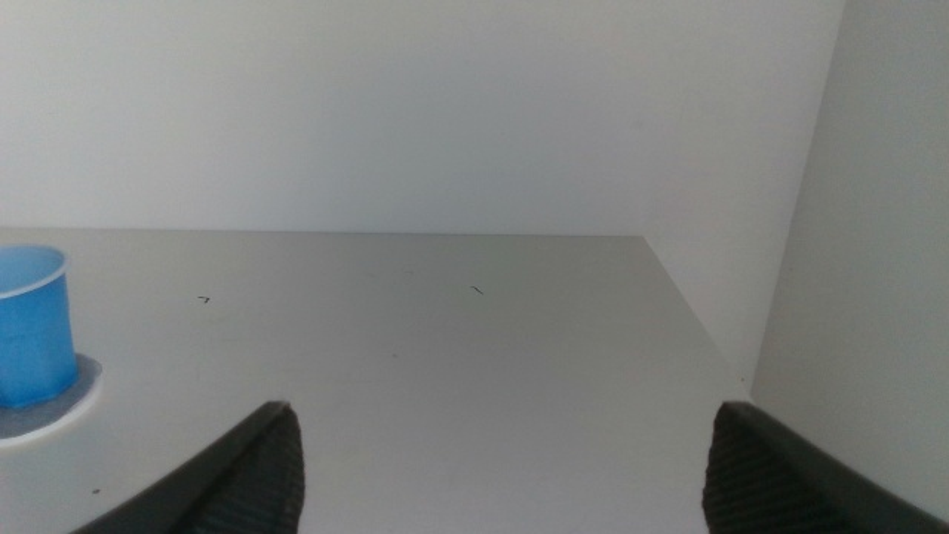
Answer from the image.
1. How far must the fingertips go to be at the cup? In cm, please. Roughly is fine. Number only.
37
